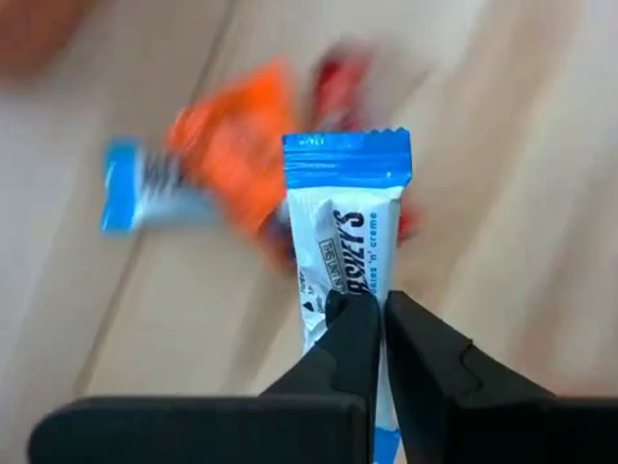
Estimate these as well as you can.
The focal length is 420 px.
camera range to the surface at 410,240 ... 0.20 metres.
the surface at 614,146 distance from lens ... 0.19 metres.
d(the surface at 617,277, the surface at 205,303) ... 0.21 metres.
the surface at 355,205–the surface at 410,240 distance ... 0.10 metres.
the surface at 173,279 camera depth ... 0.19 metres.
the surface at 617,277 depth (from camera) ... 0.20 metres.
measured depth of the surface at 355,205 ... 0.10 metres.
